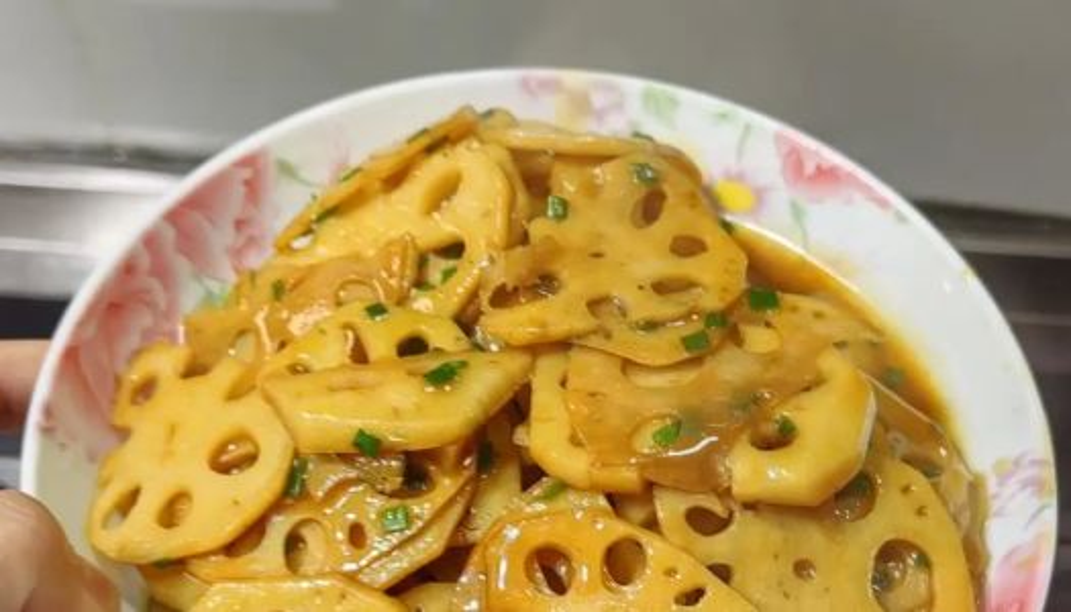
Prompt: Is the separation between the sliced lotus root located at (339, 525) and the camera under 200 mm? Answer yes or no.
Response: No.

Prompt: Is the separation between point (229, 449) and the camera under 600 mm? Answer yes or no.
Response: Yes.

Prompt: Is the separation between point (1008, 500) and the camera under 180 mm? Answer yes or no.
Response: No.

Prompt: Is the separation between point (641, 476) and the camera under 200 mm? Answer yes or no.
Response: No.

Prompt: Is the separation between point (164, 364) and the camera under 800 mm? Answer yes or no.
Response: Yes.

